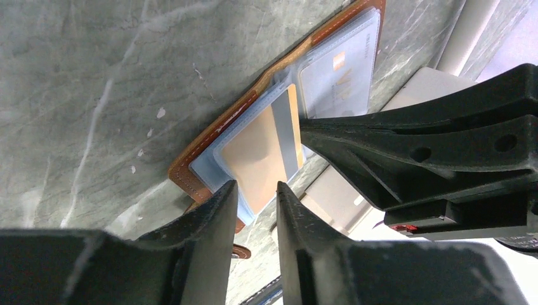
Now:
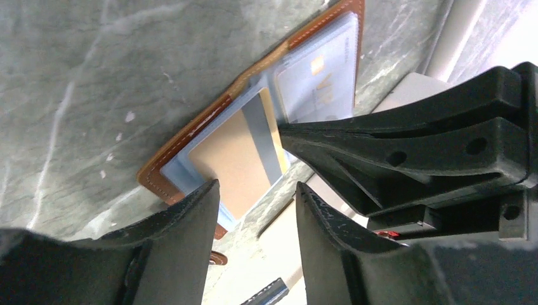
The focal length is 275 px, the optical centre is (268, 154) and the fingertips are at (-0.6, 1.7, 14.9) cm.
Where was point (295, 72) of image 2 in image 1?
[317, 68]
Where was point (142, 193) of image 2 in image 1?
[168, 188]
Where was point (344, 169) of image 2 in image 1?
[364, 165]
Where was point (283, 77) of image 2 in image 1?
[306, 72]
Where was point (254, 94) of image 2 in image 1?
[283, 90]
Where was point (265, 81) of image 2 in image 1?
[290, 76]
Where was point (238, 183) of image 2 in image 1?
[258, 178]
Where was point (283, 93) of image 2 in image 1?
[305, 88]
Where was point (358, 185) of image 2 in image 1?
[377, 180]
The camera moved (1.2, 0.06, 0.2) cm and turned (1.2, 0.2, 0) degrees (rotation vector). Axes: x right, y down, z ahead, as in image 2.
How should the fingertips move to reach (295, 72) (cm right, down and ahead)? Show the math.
Same point in image 1: (317, 68)
Lens distortion: small
Corrected for the turn = (317, 68) rotated by (-1.2, -0.2, 0) degrees = (316, 74)
Parallax in x = 316 − 295 = 21 px
Pixels from centre = 316 − 268 = 48 px
Depth = (focal length × move right − pixels from centre × move ahead) ÷ parallax = (275 × 1.2 − 48 × 0.2) ÷ 21 = (330 − 9.6) ÷ 21 = 320.4 ÷ 21 = 15.3 cm
Right of the camera = (x − centre x) × depth ÷ focal length = (295 − 268) × 15.3 ÷ 275 = 1.5 cm
Down from the camera = (y − centre y) × depth ÷ focal length = (72 − 154) × 15.3 ÷ 275 = -4.6 cm
Offset = (right, down, depth) − fingertips = (1.5, -4.6, 15.3) − (-0.6, 1.7, 14.9) = (2.1, -6.3, 0.4) cm
Between the fingers? no
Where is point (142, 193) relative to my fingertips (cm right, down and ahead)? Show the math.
Same point in image 1: (168, 188)
Lens distortion: small
Corrected for the turn = (168, 188) rotated by (-1.2, -0.2, 0) degrees = (167, 194)
Parallax in x = 167 − 142 = 25 px
Pixels from centre = 167 − 268 = -101 px
Depth = (focal length × move right − pixels from centre × move ahead) ÷ parallax = (275 × 1.2 − (-101) × 0.2) ÷ 25 = (330 − (-20.2)) ÷ 25 = 350.2 ÷ 25 = 14.0 cm
Right of the camera = (x − centre x) × depth ÷ focal length = (142 − 268) × 14.0 ÷ 275 = -6.4 cm
Down from the camera = (y − centre y) × depth ÷ focal length = (193 − 154) × 14.0 ÷ 275 = 2.0 cm
Offset = (right, down, depth) − fingertips = (-6.4, 2.0, 14.0) − (-0.6, 1.7, 14.9) = (-5.8, 0.3, -0.9) cm
Between the fingers? no
